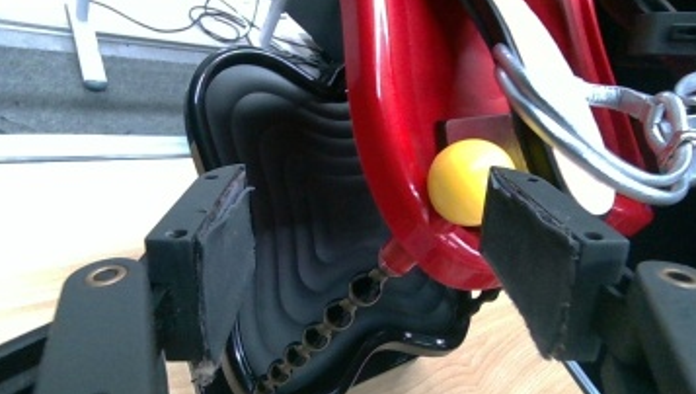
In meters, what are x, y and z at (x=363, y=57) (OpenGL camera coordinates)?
(0.006, 0.057, -0.173)

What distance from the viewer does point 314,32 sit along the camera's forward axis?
2.179 metres

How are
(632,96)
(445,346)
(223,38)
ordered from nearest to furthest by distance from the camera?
(632,96) → (445,346) → (223,38)

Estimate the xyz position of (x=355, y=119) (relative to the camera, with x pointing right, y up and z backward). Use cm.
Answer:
(0.3, 3.1, -17.2)

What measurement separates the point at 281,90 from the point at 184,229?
31.5cm

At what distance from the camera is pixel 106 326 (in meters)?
0.060

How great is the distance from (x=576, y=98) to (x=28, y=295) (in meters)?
0.438

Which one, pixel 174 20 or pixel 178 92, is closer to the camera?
pixel 178 92

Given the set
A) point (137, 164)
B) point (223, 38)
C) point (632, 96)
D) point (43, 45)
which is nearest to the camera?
point (632, 96)

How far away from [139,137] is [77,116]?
18.7cm

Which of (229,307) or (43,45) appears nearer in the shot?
(229,307)

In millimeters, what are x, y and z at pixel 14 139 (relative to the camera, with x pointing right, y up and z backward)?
(-907, 156, -1128)

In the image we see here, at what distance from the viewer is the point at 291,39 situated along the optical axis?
7.114 ft

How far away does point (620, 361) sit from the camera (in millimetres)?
68

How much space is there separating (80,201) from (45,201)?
3.1cm

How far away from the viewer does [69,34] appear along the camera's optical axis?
1.492 m

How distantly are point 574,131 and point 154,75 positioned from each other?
1.712 metres

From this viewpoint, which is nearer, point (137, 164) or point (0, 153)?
point (137, 164)

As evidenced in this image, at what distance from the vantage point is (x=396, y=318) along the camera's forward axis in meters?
0.403

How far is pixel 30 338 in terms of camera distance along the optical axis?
65mm

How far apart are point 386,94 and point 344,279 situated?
0.245 m

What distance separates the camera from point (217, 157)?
322 millimetres

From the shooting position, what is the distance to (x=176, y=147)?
55.07 inches
